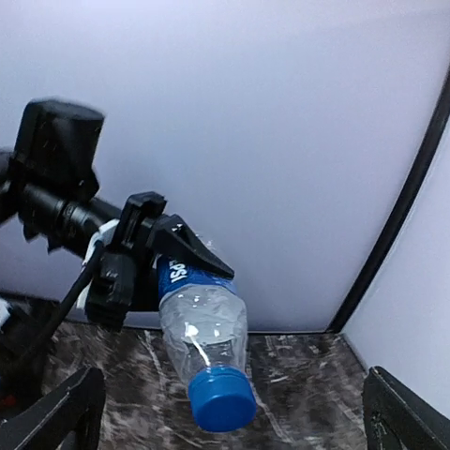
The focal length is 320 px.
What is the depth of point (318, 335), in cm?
78.2
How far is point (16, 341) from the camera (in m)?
0.34
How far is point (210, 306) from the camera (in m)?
0.19
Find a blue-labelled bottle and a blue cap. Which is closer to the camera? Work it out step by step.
Blue-labelled bottle: at (202, 311), depth ≈ 18.0 cm
Blue cap: at (220, 394), depth ≈ 12.9 cm
Comparison: 12.9 < 18.0
Answer: blue cap
